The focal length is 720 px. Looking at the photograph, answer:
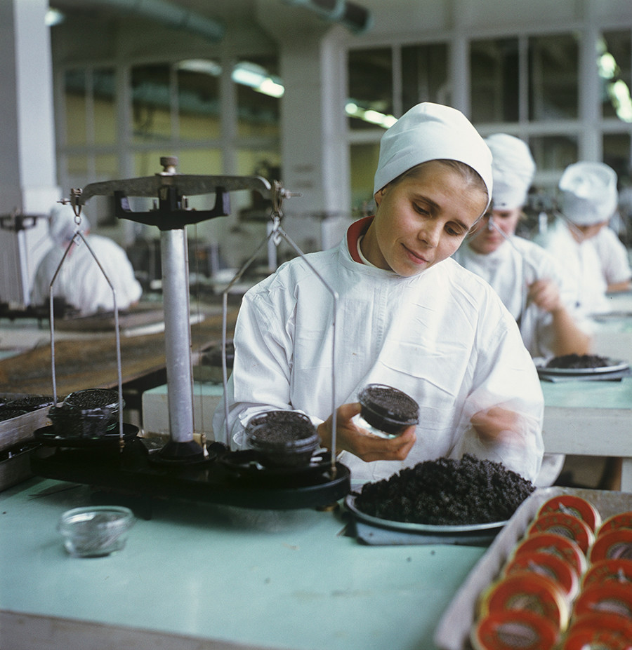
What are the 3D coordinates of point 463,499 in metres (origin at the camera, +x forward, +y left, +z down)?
(1.01, -0.21, 0.25)

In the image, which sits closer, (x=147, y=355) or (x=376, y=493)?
(x=376, y=493)

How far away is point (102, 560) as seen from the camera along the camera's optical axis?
93cm

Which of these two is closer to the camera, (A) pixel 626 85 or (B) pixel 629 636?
(B) pixel 629 636

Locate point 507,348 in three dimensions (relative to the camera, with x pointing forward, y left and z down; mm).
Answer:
(1354, -359, 43)

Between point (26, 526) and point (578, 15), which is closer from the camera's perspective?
point (26, 526)

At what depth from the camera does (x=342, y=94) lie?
807 centimetres

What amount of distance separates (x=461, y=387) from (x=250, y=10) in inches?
304

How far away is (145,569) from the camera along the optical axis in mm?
906

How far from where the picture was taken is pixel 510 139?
2617 millimetres

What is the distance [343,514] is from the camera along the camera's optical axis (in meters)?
1.07

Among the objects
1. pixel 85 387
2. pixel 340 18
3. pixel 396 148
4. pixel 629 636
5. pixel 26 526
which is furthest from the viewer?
pixel 340 18

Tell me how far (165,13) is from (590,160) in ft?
14.9

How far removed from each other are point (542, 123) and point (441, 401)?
694 cm

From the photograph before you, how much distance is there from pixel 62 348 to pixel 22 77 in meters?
2.74

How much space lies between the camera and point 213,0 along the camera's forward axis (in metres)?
7.93

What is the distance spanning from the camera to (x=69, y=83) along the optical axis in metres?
9.20

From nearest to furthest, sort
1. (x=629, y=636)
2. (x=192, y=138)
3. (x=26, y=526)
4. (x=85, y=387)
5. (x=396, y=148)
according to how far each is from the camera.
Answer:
(x=629, y=636) → (x=26, y=526) → (x=396, y=148) → (x=85, y=387) → (x=192, y=138)

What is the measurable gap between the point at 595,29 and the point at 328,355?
7164 millimetres

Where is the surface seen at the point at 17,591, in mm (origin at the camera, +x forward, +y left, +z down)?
(855, 353, 316)

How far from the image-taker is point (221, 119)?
8.70m

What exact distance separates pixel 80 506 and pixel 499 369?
763 millimetres

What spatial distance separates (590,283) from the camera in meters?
4.02
